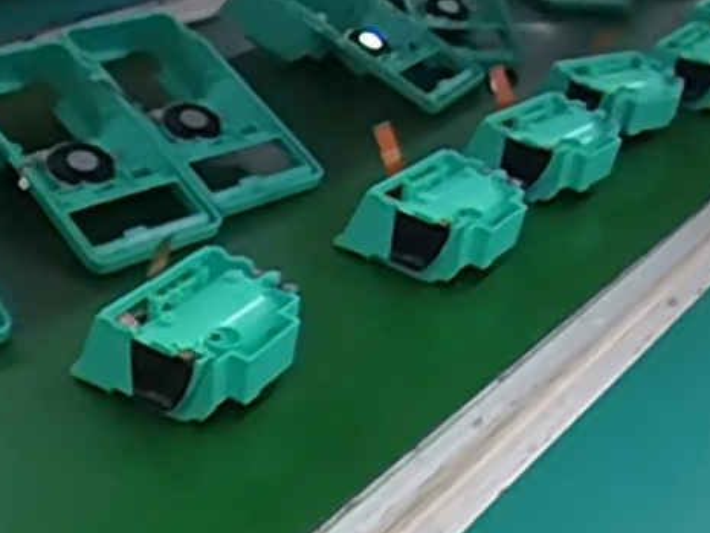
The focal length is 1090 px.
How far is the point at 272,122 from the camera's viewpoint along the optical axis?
2.159ft

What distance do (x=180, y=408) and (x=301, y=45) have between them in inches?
16.43

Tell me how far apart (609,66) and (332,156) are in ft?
0.661

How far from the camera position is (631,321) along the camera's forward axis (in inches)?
21.28

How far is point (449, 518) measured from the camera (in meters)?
0.414

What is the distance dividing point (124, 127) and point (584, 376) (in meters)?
0.289

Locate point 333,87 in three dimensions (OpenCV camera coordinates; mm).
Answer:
(-16, -130, 799)

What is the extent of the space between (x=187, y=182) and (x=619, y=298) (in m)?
0.236

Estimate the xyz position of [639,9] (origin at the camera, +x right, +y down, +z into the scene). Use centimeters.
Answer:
(26.4, -23.9, 103.4)

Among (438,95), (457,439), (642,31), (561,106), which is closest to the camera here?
(457,439)

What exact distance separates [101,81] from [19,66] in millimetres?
65

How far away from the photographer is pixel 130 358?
1.431 feet

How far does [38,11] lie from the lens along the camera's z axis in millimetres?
878

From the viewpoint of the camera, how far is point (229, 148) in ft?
2.105

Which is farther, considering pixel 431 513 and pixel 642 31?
pixel 642 31

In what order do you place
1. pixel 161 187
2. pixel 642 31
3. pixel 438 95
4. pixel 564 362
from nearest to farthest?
pixel 564 362
pixel 161 187
pixel 438 95
pixel 642 31

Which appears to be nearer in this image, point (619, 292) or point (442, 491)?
point (442, 491)

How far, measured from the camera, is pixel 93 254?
21.03 inches

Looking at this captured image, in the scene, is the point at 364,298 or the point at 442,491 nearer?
the point at 442,491

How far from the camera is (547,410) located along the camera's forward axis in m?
0.478

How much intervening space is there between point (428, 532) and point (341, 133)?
16.93 inches

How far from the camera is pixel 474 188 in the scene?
0.577 metres

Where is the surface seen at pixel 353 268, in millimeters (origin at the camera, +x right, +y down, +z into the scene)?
(-1, 1, 565)
